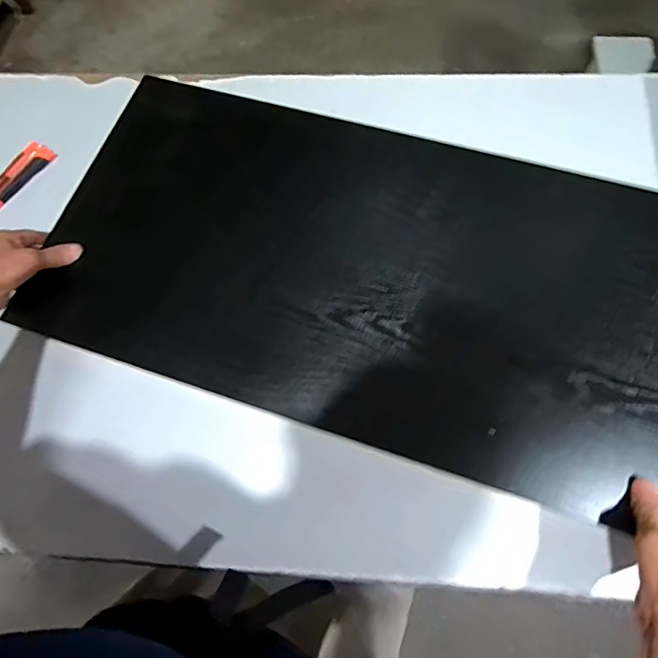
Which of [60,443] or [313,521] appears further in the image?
[60,443]

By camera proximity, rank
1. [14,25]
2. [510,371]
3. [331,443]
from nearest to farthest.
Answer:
1. [510,371]
2. [331,443]
3. [14,25]

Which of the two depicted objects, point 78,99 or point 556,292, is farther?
point 78,99

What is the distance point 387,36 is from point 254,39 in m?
0.64

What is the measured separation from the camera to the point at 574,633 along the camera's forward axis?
131.3 cm

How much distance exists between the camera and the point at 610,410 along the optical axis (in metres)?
0.45

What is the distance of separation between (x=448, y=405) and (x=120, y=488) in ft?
1.35

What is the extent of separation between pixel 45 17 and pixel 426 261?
7.590 ft

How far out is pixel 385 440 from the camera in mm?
502

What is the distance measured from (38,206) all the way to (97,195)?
19.5 cm

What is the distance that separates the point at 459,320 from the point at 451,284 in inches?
1.75

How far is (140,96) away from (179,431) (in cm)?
48.3

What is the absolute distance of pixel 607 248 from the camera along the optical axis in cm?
48.5

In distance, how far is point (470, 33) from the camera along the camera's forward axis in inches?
75.96

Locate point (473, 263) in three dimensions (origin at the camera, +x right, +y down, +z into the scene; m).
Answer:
(0.178, -0.082, 0.512)

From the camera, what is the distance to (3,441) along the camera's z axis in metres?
0.60

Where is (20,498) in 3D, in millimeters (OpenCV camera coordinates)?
(-375, 203, 585)

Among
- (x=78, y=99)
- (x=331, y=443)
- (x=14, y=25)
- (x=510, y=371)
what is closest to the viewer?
(x=510, y=371)

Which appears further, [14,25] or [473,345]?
[14,25]

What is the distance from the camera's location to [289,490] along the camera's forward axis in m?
0.54

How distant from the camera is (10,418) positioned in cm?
60.9

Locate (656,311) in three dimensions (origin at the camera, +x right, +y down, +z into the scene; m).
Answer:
(0.371, -0.020, 0.464)

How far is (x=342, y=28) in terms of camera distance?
1.94 m
